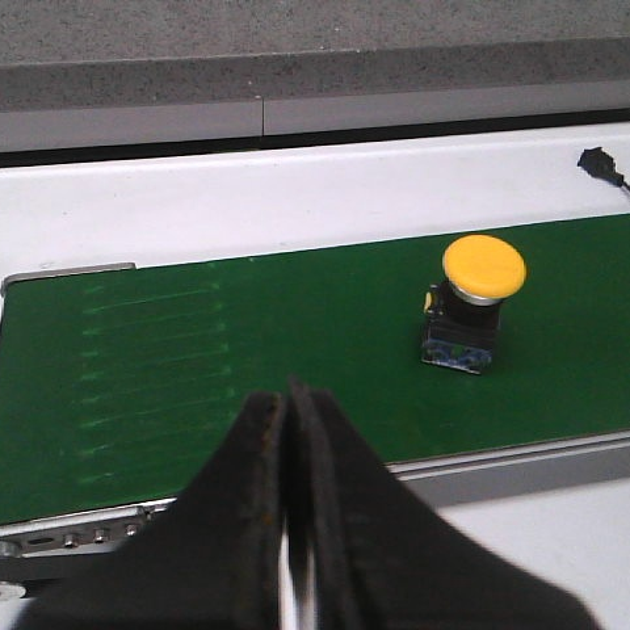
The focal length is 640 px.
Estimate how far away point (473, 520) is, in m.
0.373
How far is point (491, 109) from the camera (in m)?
0.590
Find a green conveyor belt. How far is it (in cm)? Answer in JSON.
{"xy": [129, 368], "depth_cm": 35.3}
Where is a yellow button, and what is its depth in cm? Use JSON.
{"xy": [484, 265], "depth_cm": 32.1}
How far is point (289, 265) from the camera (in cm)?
40.2
